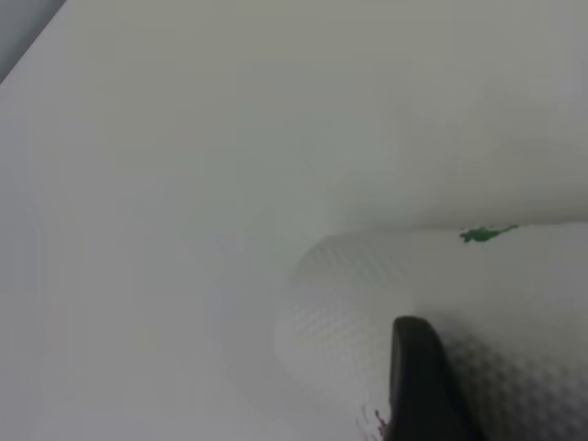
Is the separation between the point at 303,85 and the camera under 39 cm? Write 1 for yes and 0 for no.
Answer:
1
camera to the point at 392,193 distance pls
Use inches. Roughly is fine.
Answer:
Roughly 9 in.
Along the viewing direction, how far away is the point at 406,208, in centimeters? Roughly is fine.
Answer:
22 cm or so.
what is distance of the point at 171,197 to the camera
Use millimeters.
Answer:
It's roughly 319 mm from the lens.
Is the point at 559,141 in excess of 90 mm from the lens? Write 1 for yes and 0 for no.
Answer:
1
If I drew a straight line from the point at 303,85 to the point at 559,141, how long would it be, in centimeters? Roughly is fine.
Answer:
Looks like 11 cm.
